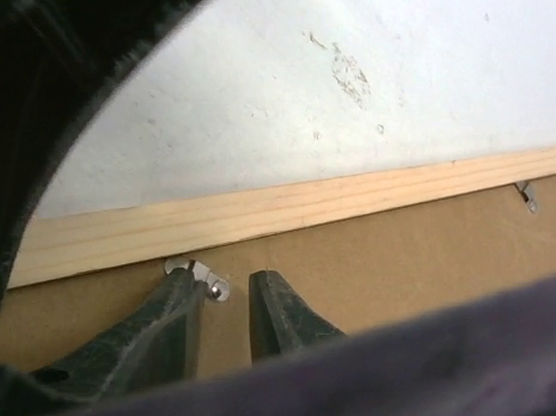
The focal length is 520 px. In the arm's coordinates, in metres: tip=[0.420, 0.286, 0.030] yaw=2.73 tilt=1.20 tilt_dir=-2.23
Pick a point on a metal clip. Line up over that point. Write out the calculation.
Metal clip: pixel (219, 289)
Going straight down, the gripper lands at: (205, 284)
Gap right in the image ~ 0.005 m
Gap up in the image ~ -0.001 m
Image right, in the arm's axes = (cos(yaw), sin(yaw)) = (cos(2.73), sin(2.73)) = (-0.916, 0.400)
Image up, in the arm's axes = (-sin(yaw), cos(yaw)) = (-0.400, -0.916)
Move = gap right * image right + gap up * image up = 0.005 * (-0.916, 0.400) + (-0.001) * (-0.400, -0.916) = (-0.004, 0.003) m
New position = tip + move = (0.420, 0.286) + (-0.004, 0.003) = (0.416, 0.289) m
Distance to move = sqrt((-0.004)**2 + 0.003**2) = 0.005 m
Lined up to begin with (within 0.02 m)? 0.005 < 0.02, so yes
